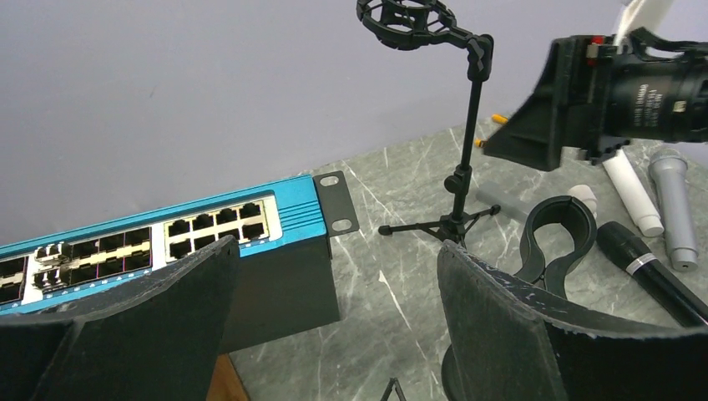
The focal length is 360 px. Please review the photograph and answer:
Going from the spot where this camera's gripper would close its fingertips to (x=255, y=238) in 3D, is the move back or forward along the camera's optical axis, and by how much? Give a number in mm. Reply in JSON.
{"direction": "forward", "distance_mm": 58}

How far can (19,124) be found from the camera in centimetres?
50.2

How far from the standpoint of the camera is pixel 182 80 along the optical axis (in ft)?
1.76

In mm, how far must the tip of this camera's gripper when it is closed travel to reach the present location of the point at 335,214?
69

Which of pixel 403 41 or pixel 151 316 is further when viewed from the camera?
pixel 403 41

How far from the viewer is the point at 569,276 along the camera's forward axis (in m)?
0.49

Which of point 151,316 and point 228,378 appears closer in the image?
point 151,316

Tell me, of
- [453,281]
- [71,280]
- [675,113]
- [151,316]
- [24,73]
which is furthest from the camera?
[24,73]

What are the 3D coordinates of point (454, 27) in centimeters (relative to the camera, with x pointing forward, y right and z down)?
(33.4, 9.5, -16.4)

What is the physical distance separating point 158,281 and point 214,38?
20.33 inches

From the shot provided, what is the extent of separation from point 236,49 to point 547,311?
0.56m

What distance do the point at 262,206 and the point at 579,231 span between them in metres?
0.22

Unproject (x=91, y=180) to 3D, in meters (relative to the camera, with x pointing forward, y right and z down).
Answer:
(0.584, -0.429, -0.037)

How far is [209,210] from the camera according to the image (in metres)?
0.22

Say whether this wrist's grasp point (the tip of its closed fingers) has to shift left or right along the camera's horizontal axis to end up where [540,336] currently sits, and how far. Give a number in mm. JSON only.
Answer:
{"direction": "right", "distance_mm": 42}

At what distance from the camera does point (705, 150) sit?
64.6 centimetres

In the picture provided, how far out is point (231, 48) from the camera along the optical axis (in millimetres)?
531

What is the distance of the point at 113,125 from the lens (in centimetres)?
54.4

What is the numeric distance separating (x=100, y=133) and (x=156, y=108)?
9.3 cm

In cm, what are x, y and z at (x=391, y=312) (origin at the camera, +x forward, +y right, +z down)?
(47.9, 5.1, 14.6)

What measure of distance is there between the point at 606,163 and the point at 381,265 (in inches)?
17.06

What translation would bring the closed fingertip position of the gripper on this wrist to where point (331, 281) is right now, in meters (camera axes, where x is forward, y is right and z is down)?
(0.145, -0.011, 0.046)

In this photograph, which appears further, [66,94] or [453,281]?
[66,94]

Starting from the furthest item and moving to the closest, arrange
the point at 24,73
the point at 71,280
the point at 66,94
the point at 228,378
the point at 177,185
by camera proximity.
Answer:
the point at 177,185 → the point at 66,94 → the point at 24,73 → the point at 228,378 → the point at 71,280

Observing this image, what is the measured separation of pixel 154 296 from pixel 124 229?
6.06 inches

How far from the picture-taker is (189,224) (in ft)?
0.70

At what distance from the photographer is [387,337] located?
45.5 cm
